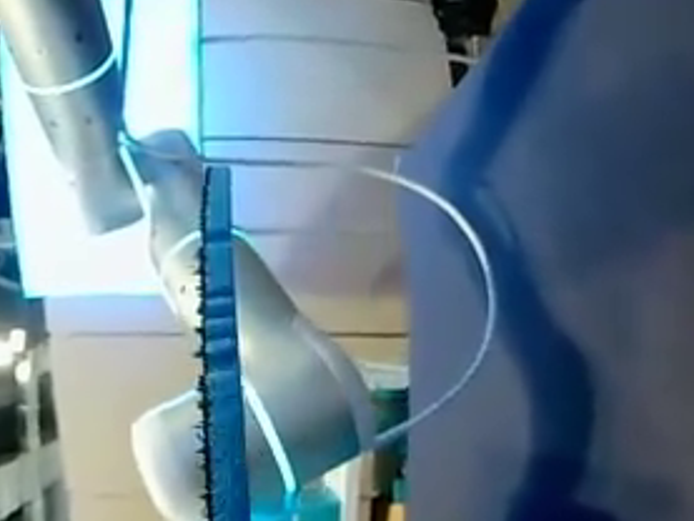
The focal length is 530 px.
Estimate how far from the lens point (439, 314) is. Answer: 2.7 feet
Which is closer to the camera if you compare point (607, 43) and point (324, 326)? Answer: point (607, 43)
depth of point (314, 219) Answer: 7.2 feet
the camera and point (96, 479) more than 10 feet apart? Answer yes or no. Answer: no
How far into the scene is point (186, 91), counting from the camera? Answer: 5.1 feet
